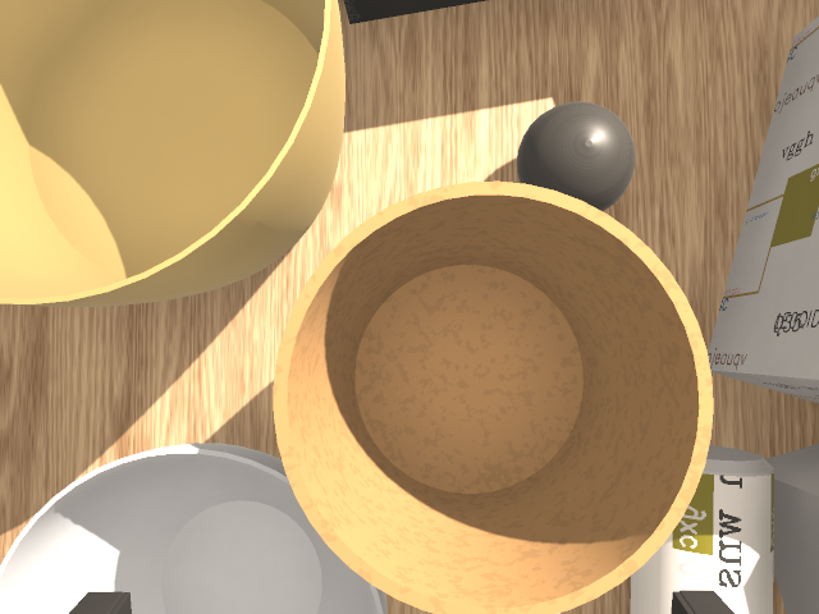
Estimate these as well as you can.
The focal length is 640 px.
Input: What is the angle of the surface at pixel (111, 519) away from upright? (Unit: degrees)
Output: 31 degrees.
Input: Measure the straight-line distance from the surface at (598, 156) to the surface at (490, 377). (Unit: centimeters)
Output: 10.8 centimeters.
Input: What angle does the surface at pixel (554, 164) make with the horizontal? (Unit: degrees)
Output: 36 degrees.
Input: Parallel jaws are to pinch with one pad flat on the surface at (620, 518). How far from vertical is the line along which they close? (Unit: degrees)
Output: 89 degrees.
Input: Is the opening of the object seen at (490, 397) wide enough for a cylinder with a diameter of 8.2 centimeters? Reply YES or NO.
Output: YES.
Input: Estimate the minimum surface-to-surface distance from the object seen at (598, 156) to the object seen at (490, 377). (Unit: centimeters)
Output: 2.0 centimeters.
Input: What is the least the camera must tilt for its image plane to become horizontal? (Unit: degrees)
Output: 4 degrees.
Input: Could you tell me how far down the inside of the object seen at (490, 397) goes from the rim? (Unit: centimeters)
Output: 11.1 centimeters.
